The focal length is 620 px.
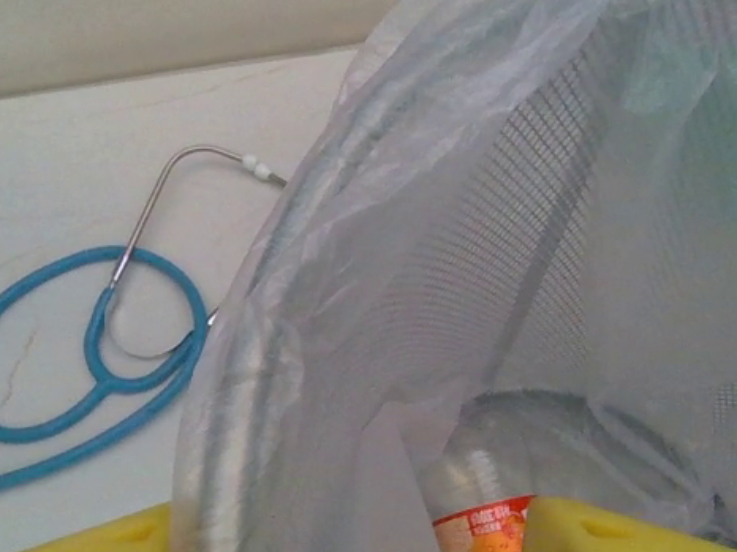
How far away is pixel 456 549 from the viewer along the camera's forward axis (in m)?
0.29

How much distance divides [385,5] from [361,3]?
2.1 cm

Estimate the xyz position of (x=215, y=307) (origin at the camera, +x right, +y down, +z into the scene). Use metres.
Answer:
(-0.101, 0.021, 0.410)

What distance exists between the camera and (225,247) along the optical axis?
0.43 meters

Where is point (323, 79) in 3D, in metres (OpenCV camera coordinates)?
(-0.037, -0.161, 0.518)

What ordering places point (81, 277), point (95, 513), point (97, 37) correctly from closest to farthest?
point (95, 513) → point (81, 277) → point (97, 37)

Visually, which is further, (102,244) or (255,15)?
(255,15)

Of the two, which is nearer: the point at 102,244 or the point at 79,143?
the point at 102,244

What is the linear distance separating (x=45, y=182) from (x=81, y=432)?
0.657ft

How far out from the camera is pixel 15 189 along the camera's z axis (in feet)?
1.50

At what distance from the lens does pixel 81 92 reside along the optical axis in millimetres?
506

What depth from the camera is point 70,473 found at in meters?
0.35

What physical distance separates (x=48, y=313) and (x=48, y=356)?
0.03 meters

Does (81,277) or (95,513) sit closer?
(95,513)

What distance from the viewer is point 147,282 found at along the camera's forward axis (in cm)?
41.8

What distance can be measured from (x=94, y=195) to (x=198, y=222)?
0.08 metres

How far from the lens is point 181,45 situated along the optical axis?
0.53 metres

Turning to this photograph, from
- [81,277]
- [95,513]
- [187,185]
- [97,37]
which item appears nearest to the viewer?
[95,513]

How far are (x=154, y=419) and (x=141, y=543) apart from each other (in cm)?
31.8

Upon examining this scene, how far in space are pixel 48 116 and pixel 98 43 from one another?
2.85 inches

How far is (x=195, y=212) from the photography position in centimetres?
44.9

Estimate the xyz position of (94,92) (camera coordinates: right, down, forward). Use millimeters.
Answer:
(-223, -149, 505)

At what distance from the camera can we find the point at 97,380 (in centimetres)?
38.0
